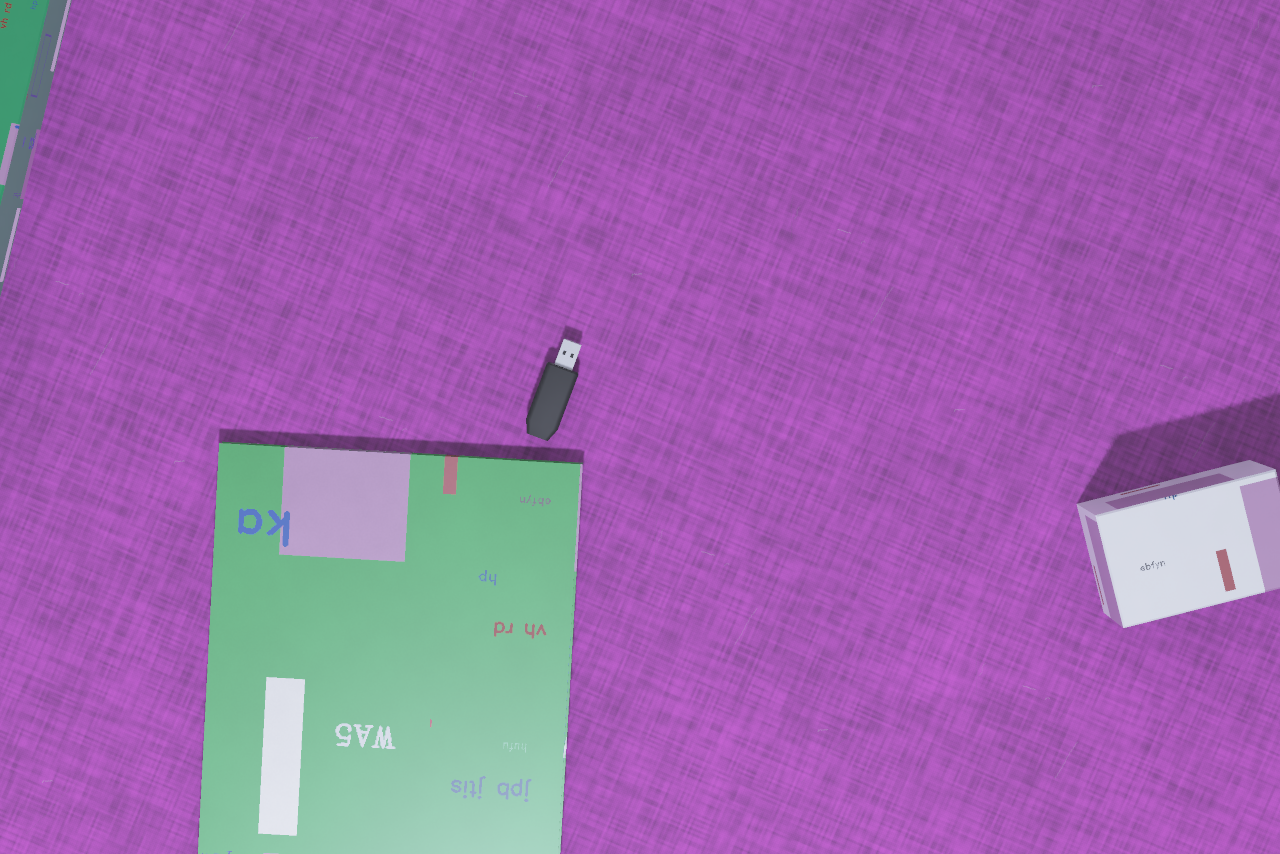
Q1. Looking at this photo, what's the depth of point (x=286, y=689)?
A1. ~1.44 m

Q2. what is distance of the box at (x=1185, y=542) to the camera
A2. ~1.38 m

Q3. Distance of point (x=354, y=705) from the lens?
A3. ~1.44 m

